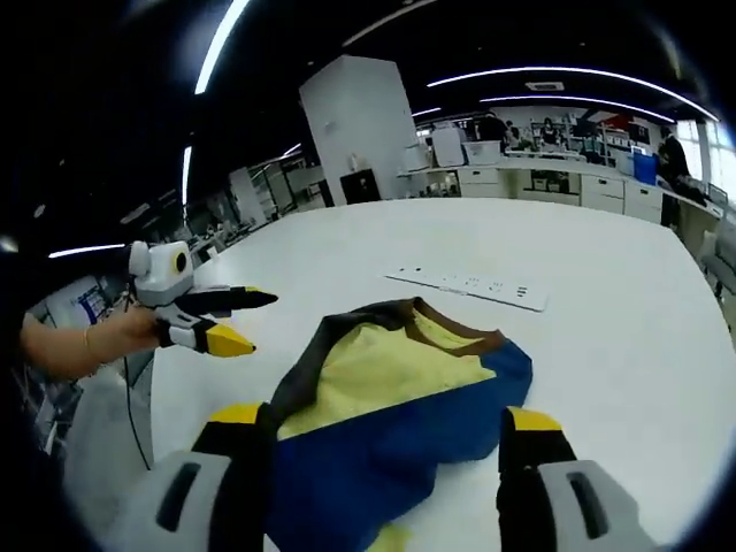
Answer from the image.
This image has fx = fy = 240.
The distance between the lens and the flat white power strip at column 466, row 284 is 383 mm.
The distance between the lens and the garment at column 391, row 386 is 218 mm.
The distance between the lens and the spot at column 319, row 216 is 1307 mm.
The distance between the lens and the spot at column 464, row 175 is 1875 mm.
The distance between the lens and the spot at column 436, row 167 is 2100 mm.
The distance between the lens and the spot at column 293, row 308 is 464 mm.
The distance from the camera to the spot at column 206, row 388 comes out to 317 mm.
The estimated depth of the spot at column 526, row 143 from the camera is 3541 mm.
